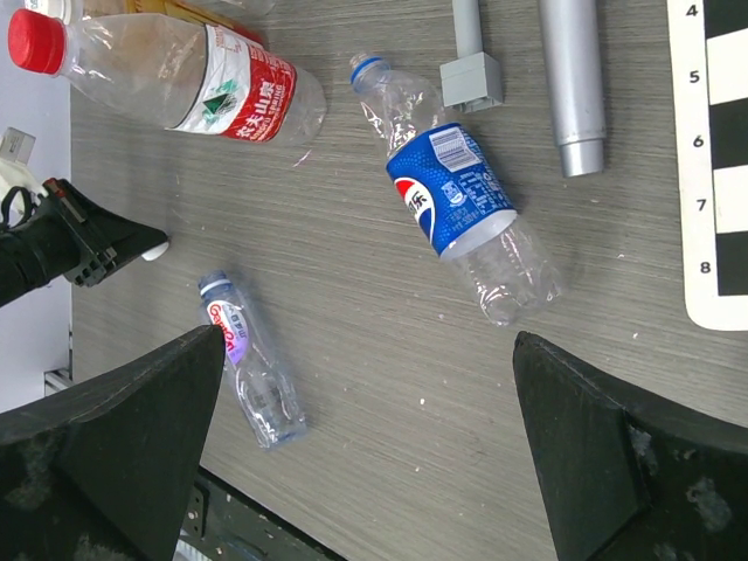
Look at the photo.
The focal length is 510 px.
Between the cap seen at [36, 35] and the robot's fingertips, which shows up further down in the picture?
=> The robot's fingertips
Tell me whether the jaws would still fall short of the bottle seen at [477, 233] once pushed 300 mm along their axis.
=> No
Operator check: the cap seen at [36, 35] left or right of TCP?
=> Left
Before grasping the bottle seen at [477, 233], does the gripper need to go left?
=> No
